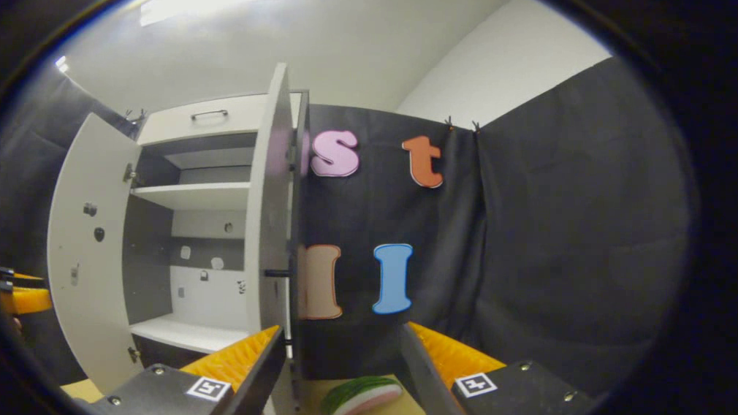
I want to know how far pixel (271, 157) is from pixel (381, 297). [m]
0.764 meters or so.
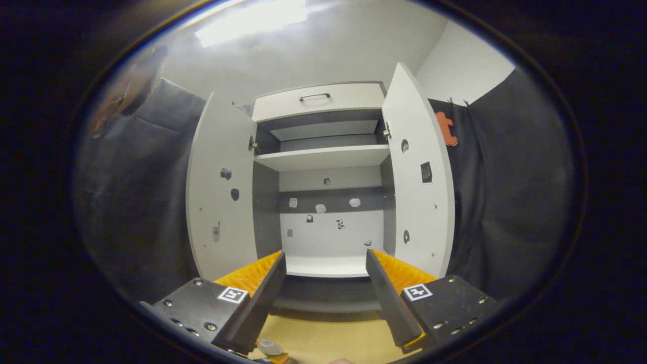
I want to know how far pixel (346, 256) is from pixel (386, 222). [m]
0.265 meters or so.
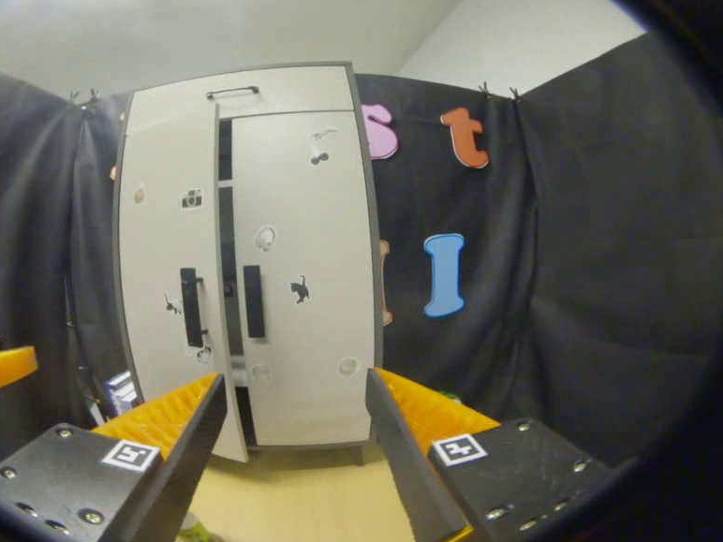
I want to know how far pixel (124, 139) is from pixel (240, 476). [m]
0.904 meters or so.
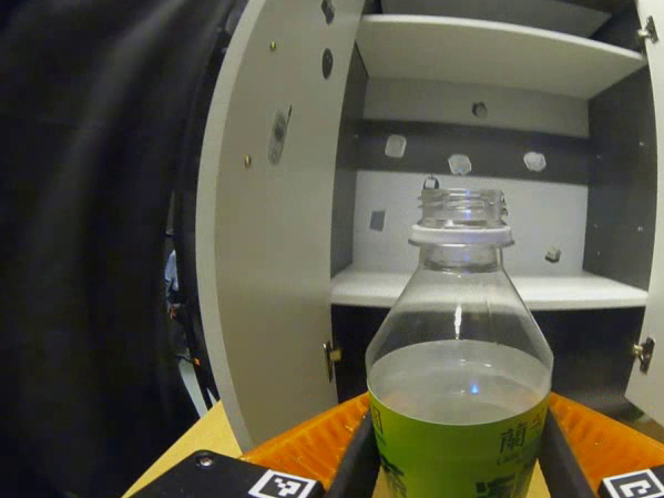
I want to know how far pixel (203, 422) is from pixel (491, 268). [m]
0.645 meters or so.
